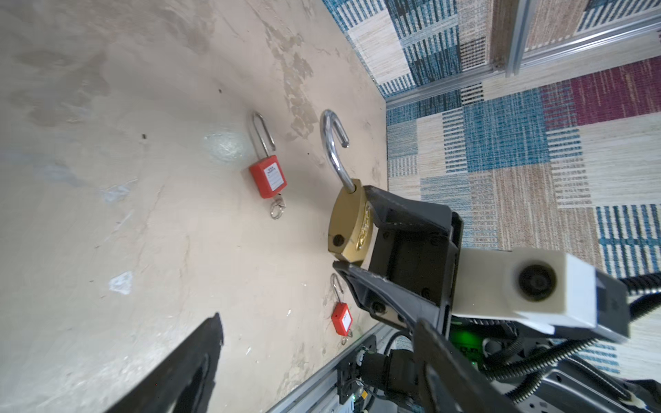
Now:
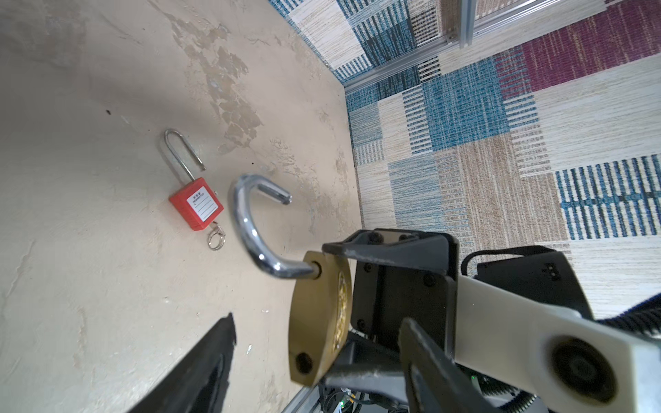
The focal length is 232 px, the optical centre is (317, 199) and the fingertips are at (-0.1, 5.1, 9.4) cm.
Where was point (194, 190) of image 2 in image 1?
[269, 164]
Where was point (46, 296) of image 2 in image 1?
[170, 219]
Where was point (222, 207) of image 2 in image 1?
[286, 183]
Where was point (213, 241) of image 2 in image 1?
[275, 211]
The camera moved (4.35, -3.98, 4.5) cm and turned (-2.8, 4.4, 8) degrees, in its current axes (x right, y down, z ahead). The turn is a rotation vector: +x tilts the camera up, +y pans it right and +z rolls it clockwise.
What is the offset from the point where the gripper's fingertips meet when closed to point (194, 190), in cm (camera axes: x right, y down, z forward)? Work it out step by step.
Same point in image 1: (269, 164)
Lens distortion: small
Corrected for the turn = (269, 164) rotated by (2.8, -4.4, -8) degrees = (244, 160)
Shift in x = 244 - 194 = 50 px
Pixels from centre = 244 - 317 = -73 px
Depth = (focal length * move right - pixels from centre * move ahead) / shift = (232 * 4.35 - (-73) * 4.5) / 50 = (1009.2 - (-328.5)) / 50 = 1337.7 / 50 = 26.8 cm
Right of the camera = (x - centre x) * depth / focal length = (194 - 317) * 26.8 / 232 = -14.2 cm
Down from the camera = (y - centre y) * depth / focal length = (190 - 199) * 26.8 / 232 = -1.0 cm
From the fingertips = (right, down, depth) - fingertips = (-14.2, -1.0, 26.8) - (-0.1, 5.1, 9.4) = (-14.1, -6.1, 17.4) cm
Would closing now pinch that exact spot? no
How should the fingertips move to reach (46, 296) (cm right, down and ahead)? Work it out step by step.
Same point in image 1: (170, 219)
Lens distortion: small
Corrected for the turn = (170, 219) rotated by (2.8, -4.4, -8) degrees = (148, 231)
Shift in x = 148 - 46 = 102 px
Pixels from centre = 148 - 317 = -169 px
Depth = (focal length * move right - pixels from centre * move ahead) / shift = (232 * 4.35 - (-169) * 4.5) / 102 = (1009.2 - (-760.5)) / 102 = 1769.7 / 102 = 17.4 cm
Right of the camera ~ -20.4 cm
Down from the camera ~ 6.9 cm
From the fingertips = (right, down, depth) - fingertips = (-20.4, 6.9, 17.4) - (-0.1, 5.1, 9.4) = (-20.3, 1.8, 8.0) cm
Would closing now pinch that exact spot? no
